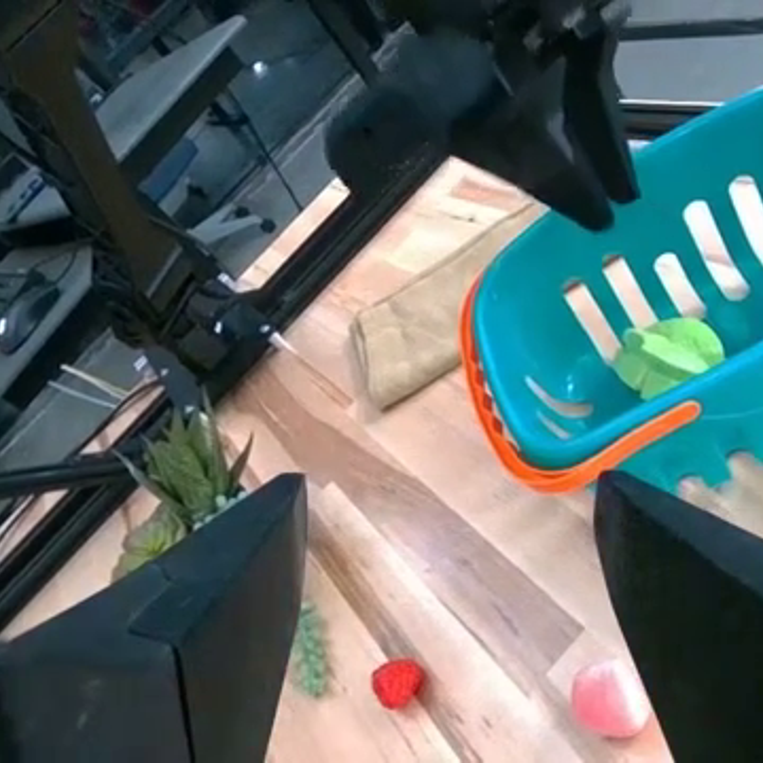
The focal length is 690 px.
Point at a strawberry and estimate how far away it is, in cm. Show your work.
Location: (397, 679)
Edge pixels: (379, 698), (417, 661)
Span in pixels = √((417 - 379)² + (698 - 661)²) = 53 px
True span ≈ 2.7 cm
Depth = focal length × true span / span in pixels = 690 × 2.7 / 53 = 35.2 cm
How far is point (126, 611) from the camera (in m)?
0.06
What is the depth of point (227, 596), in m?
0.07
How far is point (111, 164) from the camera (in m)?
0.53
